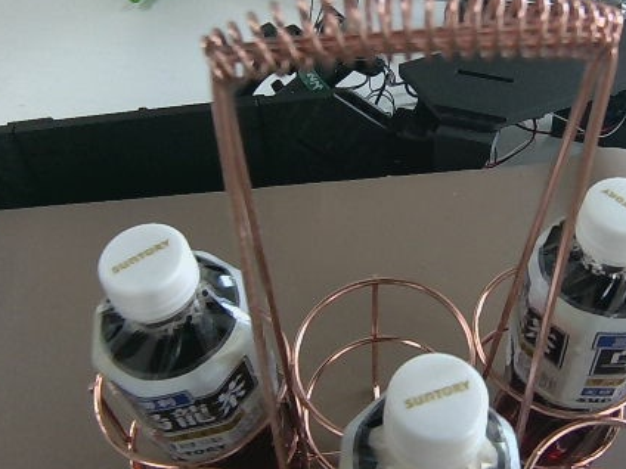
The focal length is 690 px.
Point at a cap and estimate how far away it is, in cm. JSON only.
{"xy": [148, 270], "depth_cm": 22.9}
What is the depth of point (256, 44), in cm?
14.3
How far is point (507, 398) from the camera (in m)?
0.354
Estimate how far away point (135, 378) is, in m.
0.247
